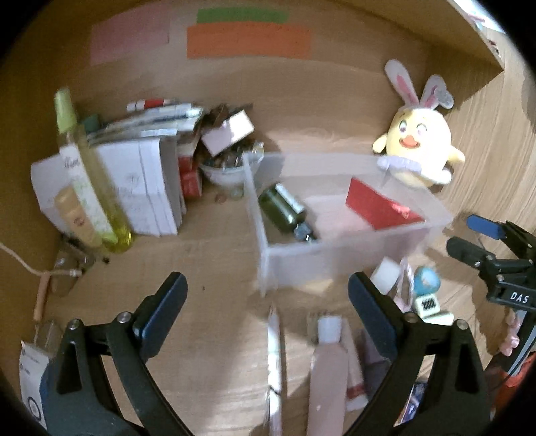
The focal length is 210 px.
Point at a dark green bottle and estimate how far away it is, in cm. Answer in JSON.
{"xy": [285, 211], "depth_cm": 23.5}
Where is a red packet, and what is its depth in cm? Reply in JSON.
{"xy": [378, 208], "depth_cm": 25.3}
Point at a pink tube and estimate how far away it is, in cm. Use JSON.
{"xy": [326, 369], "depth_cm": 13.1}
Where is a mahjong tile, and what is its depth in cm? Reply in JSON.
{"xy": [428, 305], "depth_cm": 16.8}
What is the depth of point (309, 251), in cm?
16.0
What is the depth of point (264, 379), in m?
0.140
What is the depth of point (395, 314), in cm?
6.6
